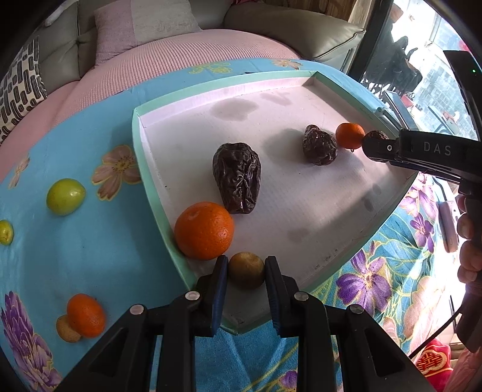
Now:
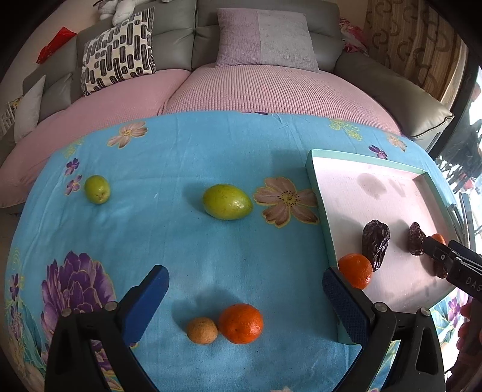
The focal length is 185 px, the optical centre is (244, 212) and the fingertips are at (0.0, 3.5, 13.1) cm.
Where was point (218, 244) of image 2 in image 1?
[66, 240]
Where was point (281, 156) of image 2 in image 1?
[122, 126]
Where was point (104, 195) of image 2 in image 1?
[9, 235]
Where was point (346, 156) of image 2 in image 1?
[188, 92]
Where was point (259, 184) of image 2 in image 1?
[97, 164]
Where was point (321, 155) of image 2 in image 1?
[151, 104]
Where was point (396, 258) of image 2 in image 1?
[295, 177]
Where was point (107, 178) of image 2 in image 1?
[9, 220]
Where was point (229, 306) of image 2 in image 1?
[70, 299]
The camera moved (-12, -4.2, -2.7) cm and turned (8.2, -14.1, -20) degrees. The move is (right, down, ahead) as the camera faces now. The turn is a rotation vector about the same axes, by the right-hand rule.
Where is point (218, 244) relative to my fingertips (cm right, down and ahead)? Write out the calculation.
Match in image 1: (66, 240)
Lens distortion: too large to triangulate
Estimated depth ≈ 18.5 cm
Right of the camera = (x − centre x) × depth ÷ focal length = (218 − 244) × 18.5 ÷ 185 = -2.6 cm
Down from the camera = (y − centre y) × depth ÷ focal length = (244 − 212) × 18.5 ÷ 185 = 3.2 cm
Offset = (right, down, depth) − fingertips = (-2.6, 3.2, 18.5) − (0.0, 3.5, 13.1) = (-2.6, -0.3, 5.4) cm
If I closed now, would that point be between the fingertips? no
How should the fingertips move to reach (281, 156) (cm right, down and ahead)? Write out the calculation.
Match in image 1: (122, 126)
Lens distortion: too large to triangulate
Estimated depth ≈ 25.8 cm
Right of the camera ≈ 5.4 cm
Down from the camera ≈ -8.2 cm
Offset = (right, down, depth) − fingertips = (5.4, -8.2, 25.8) − (0.0, 3.5, 13.1) = (5.4, -11.7, 12.7) cm
If I closed now, would that point be between the fingertips? no
